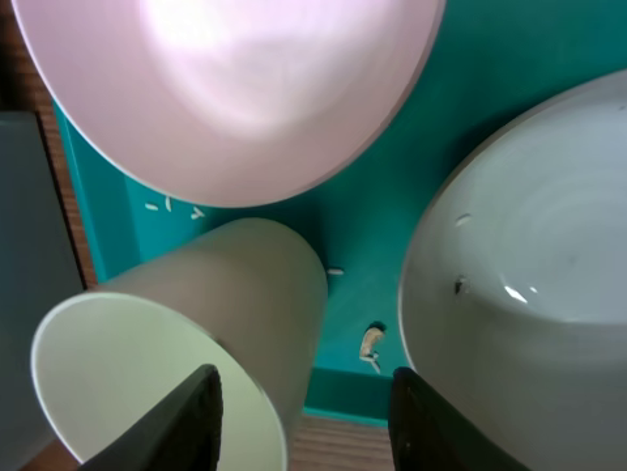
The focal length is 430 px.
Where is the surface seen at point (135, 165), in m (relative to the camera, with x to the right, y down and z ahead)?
(-0.056, -0.022, 0.130)

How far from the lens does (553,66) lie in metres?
0.129

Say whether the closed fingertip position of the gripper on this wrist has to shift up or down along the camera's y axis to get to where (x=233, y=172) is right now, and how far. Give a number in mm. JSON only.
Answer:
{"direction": "up", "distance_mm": 55}

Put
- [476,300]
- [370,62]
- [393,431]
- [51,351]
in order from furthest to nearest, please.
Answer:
[476,300], [370,62], [51,351], [393,431]

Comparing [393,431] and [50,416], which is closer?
[393,431]

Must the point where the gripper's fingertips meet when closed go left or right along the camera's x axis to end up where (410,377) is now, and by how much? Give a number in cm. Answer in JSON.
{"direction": "right", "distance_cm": 2.2}

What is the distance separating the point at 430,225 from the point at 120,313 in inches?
3.73

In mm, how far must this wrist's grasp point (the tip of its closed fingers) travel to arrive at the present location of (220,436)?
22

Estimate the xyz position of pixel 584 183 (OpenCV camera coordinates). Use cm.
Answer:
(8.7, -1.7, 13.8)

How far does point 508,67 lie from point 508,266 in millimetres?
68

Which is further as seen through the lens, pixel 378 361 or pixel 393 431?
pixel 378 361

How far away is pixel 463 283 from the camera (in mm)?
159

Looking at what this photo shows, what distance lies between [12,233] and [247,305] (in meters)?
0.137

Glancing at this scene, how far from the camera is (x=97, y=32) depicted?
13.3 cm

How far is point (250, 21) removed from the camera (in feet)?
0.473

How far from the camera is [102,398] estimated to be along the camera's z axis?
0.428 feet

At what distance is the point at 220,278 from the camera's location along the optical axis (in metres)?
0.116

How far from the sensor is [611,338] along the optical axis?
153 millimetres

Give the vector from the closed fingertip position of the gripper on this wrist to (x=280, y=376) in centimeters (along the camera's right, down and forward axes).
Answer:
(-0.6, 0.1, 1.1)

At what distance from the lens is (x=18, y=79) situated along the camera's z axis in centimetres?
18.6

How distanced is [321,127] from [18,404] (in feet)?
0.611

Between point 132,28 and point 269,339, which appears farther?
point 132,28

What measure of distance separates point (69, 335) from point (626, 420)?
172 millimetres

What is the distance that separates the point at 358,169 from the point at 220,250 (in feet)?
0.196

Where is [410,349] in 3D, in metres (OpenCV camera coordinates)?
(0.028, 0.033, 0.125)

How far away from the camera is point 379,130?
104mm

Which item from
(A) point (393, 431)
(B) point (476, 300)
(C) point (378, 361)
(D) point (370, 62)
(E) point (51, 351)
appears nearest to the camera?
(A) point (393, 431)
